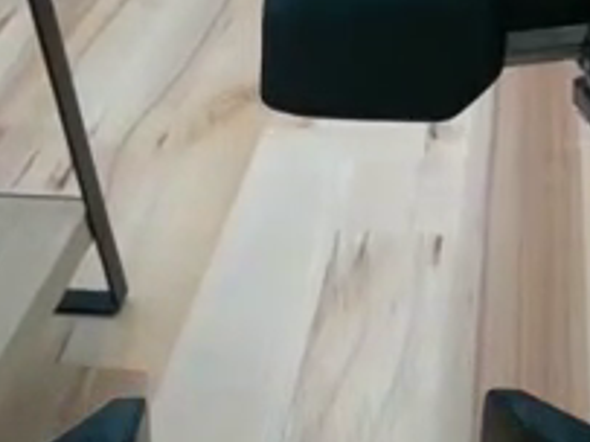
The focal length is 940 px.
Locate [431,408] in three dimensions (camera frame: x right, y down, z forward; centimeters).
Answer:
(4.0, 5.6, 28.2)

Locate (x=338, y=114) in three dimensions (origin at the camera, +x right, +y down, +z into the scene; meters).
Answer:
(0.007, -0.018, 0.160)

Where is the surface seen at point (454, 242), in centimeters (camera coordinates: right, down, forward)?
(5.6, 0.8, 34.3)

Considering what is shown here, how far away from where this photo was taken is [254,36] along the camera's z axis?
1.604 feet

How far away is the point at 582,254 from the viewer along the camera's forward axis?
33.2 centimetres

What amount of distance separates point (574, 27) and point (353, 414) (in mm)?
157

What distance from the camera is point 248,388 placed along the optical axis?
29.4 centimetres

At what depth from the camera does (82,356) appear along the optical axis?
1.019 feet

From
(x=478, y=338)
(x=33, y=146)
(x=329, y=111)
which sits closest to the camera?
(x=329, y=111)

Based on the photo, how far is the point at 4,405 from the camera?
0.801ft

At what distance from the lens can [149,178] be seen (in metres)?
0.393

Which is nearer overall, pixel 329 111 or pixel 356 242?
pixel 329 111

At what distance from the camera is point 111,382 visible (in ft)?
0.984

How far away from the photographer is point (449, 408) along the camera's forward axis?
281mm

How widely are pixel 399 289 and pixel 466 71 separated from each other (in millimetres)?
179

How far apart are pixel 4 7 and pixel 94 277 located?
279mm

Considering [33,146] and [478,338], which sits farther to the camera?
[33,146]

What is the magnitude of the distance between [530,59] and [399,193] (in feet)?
0.691

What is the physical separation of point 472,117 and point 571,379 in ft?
0.497

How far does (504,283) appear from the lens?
32.3 centimetres

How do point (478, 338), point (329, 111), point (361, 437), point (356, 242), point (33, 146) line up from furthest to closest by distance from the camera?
point (33, 146) > point (356, 242) > point (478, 338) > point (361, 437) > point (329, 111)

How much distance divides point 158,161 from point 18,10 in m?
0.203

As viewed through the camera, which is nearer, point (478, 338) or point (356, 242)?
point (478, 338)
